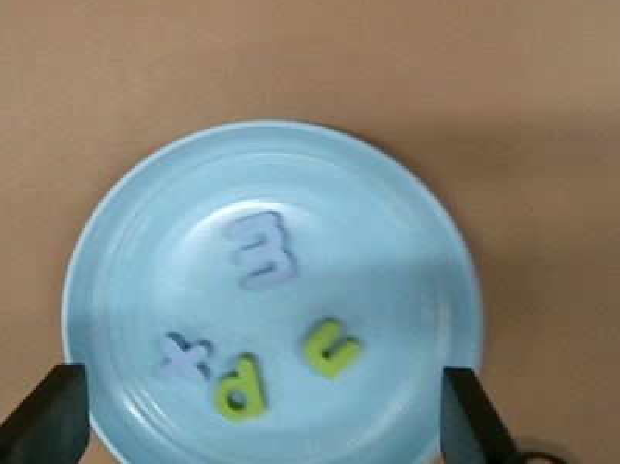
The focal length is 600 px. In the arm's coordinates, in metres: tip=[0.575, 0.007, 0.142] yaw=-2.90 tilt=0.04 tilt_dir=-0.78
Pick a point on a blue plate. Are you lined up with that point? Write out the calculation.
Blue plate: at (271, 304)
Spot straight below the gripper: (287, 282)
Error right in the image: about -0.009 m
Error up in the image: about -0.012 m
Image right, in the arm's axes = (cos(yaw), sin(yaw)) = (cos(-2.90), sin(-2.90)) = (-0.971, -0.239)
Image up, in the arm's axes = (-sin(yaw), cos(yaw)) = (0.239, -0.971)
Move = error right * image right + error up * image up = -0.009 * (-0.971, -0.239) + (-0.012) * (0.239, -0.971) = (0.006, 0.014) m
New position = tip + move = (0.575, 0.007) + (0.006, 0.014) = (0.581, 0.021) m
Length of the move = sqrt(0.006^2 + 0.014^2) = 0.015 m
Lined up (within 0.02 m)? 0.015 < 0.02, so yes
